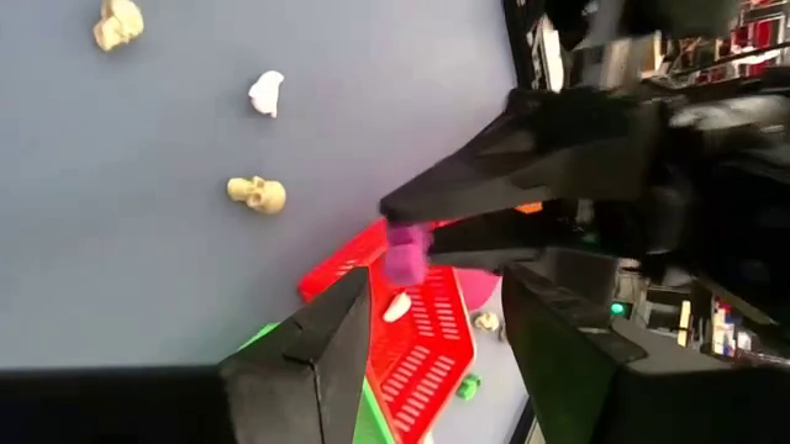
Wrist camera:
the green basket seen at x=368, y=418 forward offset from fingertips along the gripper's axis = 0.104 m.
lateral and vertical fingertip move to the green basket seen at x=368, y=418 = 0.026 m to the left, 0.155 m down.
